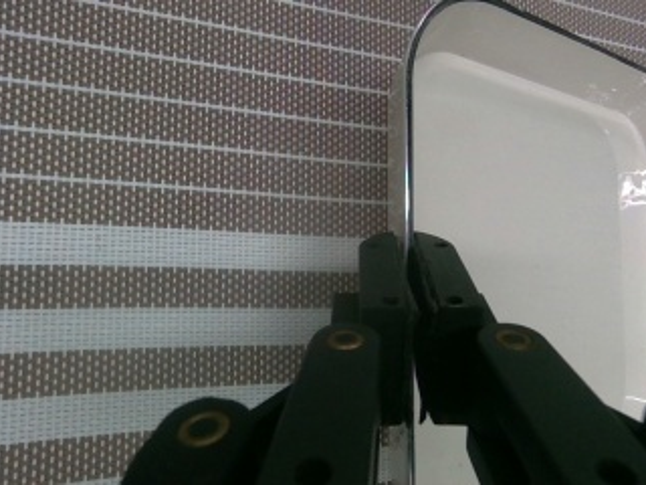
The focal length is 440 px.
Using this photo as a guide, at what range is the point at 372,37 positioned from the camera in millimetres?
151

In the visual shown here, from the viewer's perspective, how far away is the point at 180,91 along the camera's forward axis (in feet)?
0.438

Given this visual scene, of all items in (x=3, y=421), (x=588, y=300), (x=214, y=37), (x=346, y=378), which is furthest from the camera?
(x=588, y=300)

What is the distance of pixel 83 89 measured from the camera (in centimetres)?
12.7

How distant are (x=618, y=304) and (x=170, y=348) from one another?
0.588ft

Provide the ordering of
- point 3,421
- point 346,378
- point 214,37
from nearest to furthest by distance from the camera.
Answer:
point 346,378 < point 3,421 < point 214,37

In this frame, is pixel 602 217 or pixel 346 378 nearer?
pixel 346 378

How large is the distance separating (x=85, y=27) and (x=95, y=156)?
0.121ft

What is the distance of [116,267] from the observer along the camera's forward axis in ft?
0.413

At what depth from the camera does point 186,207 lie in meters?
0.132

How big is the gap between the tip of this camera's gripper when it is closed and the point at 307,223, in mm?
39

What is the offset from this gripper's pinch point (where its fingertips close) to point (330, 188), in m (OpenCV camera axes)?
(-0.017, -0.025, 0.031)

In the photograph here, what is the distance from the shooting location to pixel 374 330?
0.079 metres

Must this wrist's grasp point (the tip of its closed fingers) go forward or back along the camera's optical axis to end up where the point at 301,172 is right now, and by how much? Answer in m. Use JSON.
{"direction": "forward", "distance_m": 0.029}

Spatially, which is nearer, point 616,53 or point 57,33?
point 57,33

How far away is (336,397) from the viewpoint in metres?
0.060

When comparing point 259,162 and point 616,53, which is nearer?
point 259,162

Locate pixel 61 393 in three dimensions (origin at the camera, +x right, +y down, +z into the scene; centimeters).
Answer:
(-6.8, 4.0, 12.1)

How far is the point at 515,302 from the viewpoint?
0.541 ft

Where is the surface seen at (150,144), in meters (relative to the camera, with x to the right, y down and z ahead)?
(-0.049, -0.028, 0.130)

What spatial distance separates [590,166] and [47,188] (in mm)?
202

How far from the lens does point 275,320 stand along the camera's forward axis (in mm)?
136

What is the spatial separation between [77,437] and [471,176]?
151 mm

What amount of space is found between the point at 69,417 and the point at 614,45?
243mm

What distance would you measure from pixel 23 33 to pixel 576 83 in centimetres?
19.5

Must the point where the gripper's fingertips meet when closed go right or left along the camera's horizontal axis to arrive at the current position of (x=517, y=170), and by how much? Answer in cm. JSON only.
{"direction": "right", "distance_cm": 6.0}

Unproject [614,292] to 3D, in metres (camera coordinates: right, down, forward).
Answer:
(0.127, 0.022, 0.180)
